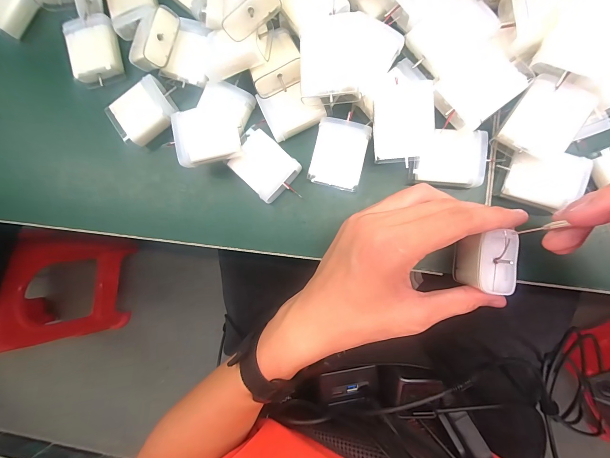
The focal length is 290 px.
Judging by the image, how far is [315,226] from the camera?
246mm

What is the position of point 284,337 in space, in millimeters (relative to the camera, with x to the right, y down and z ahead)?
(-15, 80, 213)

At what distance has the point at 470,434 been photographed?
31.3cm

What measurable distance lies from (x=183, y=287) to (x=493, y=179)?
3.471 feet

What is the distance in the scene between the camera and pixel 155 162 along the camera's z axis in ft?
0.87

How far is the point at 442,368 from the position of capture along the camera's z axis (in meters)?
0.38

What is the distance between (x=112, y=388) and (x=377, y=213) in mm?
1339

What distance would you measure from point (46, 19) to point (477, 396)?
2.079 ft

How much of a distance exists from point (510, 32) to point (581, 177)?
4.41 inches

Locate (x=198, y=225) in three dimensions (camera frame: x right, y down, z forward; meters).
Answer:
(-0.094, -0.003, 0.258)

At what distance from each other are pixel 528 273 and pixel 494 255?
0.800ft

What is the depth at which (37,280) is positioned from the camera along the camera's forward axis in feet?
3.27

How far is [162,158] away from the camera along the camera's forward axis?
0.27 meters

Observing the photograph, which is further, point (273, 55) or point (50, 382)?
point (50, 382)

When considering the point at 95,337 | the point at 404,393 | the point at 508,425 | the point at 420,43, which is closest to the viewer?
the point at 420,43

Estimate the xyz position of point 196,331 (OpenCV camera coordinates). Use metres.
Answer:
(-0.401, 0.381, 1.079)

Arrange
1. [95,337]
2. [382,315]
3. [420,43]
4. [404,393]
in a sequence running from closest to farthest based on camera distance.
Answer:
[382,315] → [420,43] → [404,393] → [95,337]

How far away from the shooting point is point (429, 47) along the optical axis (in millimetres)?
208

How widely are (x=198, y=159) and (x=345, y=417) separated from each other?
0.975 feet

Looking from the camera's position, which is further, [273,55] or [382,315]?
[273,55]

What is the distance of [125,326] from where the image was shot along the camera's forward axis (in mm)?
1009

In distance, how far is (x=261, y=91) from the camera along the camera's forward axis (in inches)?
8.93

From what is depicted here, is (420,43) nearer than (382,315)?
No
